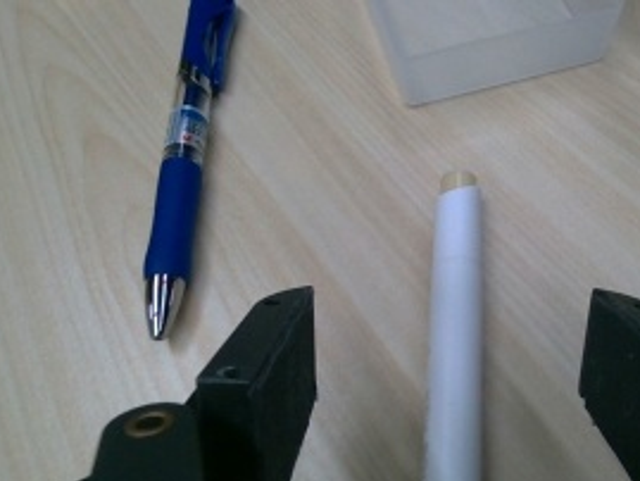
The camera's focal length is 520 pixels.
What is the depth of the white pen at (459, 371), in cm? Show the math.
True size ≈ 1.2 cm
Edges: (428, 371), (480, 371)
Size in pixels = 480 - 428 = 52 px
Distance = focal length · true size / size in pixels = 520 · 1.2 / 52 = 12.0 cm
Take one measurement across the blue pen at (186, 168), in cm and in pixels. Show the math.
True size ≈ 1.0 cm
Edges: (163, 164), (200, 171)
Size in pixels = √((200 - 163)² + (171 - 164)²) = 38 px
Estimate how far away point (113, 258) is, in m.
0.150
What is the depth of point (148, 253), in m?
0.140
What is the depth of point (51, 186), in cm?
16.4
